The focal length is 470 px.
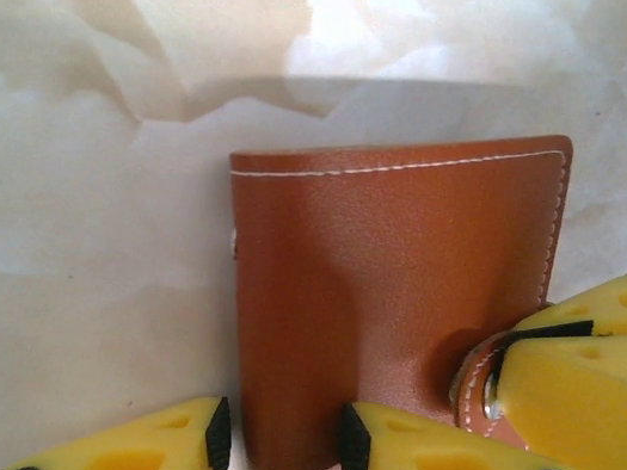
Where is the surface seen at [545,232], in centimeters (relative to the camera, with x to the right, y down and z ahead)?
(5.1, -0.1, 10.6)

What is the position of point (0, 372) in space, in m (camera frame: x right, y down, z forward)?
(-0.050, 0.022, 0.072)

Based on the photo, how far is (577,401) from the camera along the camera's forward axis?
3.10 inches

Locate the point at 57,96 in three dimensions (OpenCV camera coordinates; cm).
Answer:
(-3.8, -2.1, 6.9)

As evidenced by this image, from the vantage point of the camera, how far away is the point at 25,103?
0.067 meters

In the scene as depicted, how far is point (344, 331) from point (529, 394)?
0.037 m

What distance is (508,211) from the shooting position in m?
0.098

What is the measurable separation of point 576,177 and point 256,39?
97 millimetres

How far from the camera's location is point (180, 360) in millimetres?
86

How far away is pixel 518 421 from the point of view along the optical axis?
9.1cm

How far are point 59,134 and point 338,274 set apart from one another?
50mm

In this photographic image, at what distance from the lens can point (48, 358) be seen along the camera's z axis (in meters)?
0.075

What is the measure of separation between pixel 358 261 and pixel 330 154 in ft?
0.065

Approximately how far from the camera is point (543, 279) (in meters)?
0.110

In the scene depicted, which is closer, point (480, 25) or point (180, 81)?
point (180, 81)

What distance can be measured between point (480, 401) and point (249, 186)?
0.067m

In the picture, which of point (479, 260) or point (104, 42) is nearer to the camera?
point (104, 42)

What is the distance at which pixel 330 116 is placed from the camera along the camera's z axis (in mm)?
92

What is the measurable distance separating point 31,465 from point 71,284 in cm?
2.7

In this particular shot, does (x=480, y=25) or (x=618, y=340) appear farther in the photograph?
(x=480, y=25)

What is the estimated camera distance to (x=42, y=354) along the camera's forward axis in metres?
0.074
